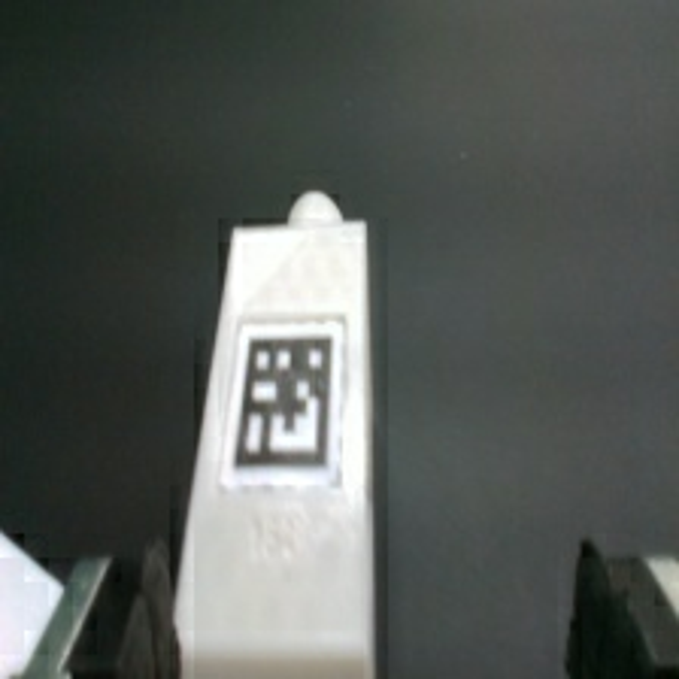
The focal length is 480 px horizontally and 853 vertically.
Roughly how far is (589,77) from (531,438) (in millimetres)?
110

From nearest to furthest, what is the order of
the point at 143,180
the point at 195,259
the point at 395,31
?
the point at 195,259 < the point at 143,180 < the point at 395,31

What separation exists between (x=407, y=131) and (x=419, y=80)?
0.022m

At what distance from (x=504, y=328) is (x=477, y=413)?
22 mm

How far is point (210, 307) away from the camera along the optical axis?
17.1cm

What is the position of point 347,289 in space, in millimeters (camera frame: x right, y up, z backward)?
(1, 6, -122)

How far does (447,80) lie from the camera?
0.210 meters

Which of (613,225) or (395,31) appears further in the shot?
(395,31)

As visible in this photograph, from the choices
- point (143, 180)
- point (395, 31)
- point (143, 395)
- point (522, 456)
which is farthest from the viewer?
point (395, 31)

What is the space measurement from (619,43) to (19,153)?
10.63 inches

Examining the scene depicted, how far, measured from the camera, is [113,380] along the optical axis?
0.533 feet

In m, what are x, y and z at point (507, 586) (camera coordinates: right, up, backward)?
(0.041, -0.036, -0.122)

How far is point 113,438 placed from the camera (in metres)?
0.153

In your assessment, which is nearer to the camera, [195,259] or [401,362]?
[401,362]

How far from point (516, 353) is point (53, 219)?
18.5 cm

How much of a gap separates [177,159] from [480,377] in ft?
0.454

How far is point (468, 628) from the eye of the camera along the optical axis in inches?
4.67

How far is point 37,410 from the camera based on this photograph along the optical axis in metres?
0.161

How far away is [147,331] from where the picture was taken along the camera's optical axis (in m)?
0.170

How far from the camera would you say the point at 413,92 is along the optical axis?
20.9cm

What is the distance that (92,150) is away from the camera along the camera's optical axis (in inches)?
8.53

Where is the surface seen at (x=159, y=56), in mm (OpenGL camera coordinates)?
(-94, 79, -243)

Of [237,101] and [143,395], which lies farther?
[237,101]
